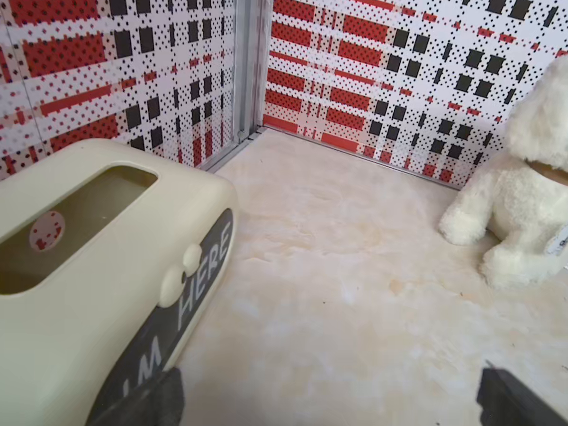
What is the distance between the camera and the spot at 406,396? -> Around 22.6 centimeters.
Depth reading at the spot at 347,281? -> Maybe 30.6 centimeters.
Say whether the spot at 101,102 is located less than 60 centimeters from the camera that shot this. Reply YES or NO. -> YES
